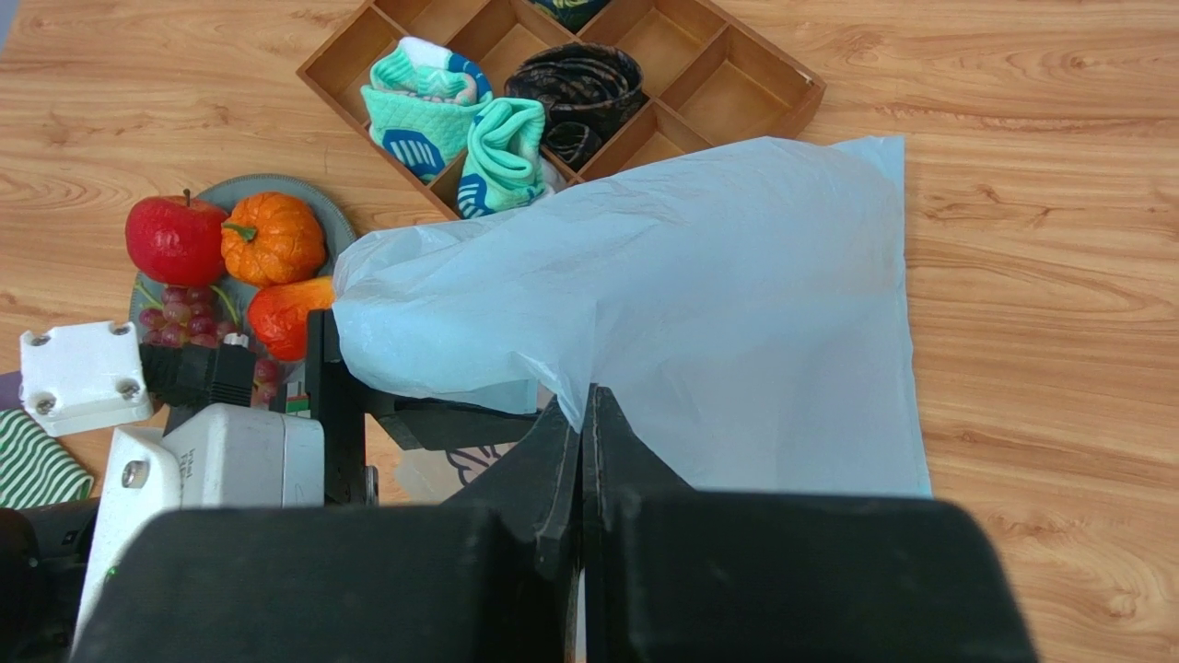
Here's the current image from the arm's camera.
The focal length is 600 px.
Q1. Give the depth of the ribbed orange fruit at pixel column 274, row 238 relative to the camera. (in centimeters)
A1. 46.3 cm

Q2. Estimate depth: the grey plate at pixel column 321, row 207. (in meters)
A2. 0.507 m

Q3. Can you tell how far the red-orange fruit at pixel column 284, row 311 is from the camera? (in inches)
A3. 17.6 in

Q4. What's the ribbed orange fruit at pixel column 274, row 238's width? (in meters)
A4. 0.079 m

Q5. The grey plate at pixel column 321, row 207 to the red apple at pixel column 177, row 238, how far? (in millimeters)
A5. 110 mm

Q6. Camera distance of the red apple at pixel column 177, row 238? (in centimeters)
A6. 46.3 cm

